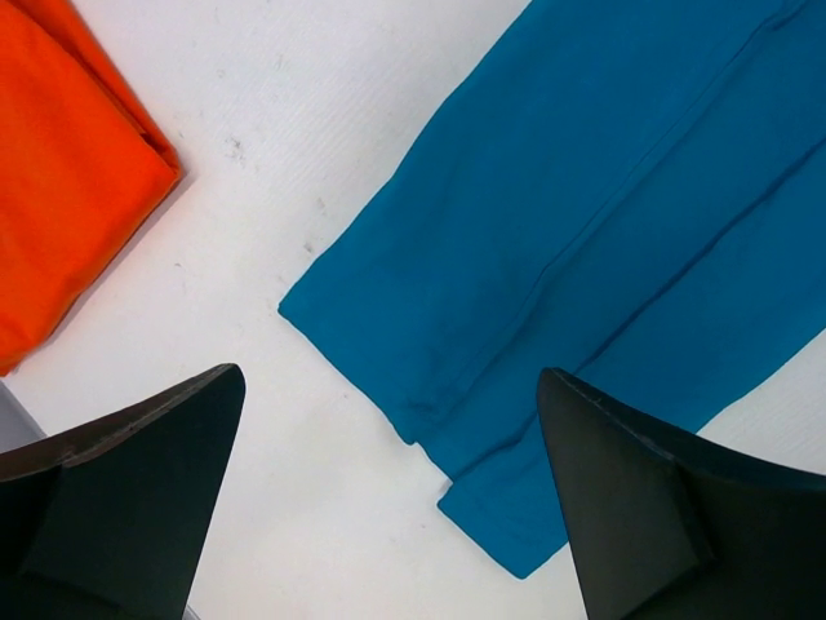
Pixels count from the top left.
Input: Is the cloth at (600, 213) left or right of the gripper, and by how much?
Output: Right by 4.5 inches.
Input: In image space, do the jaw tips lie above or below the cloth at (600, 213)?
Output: Below.
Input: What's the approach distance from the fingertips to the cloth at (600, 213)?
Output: 5.7 inches.
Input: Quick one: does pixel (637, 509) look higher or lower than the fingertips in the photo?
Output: Lower.
